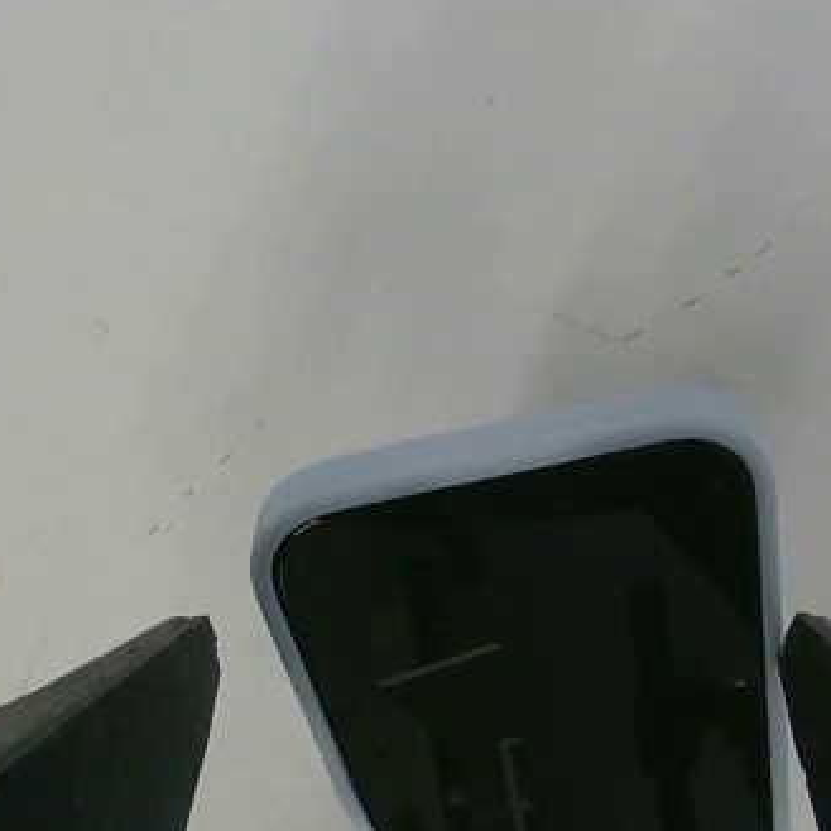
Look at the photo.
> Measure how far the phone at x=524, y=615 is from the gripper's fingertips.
0.005 m
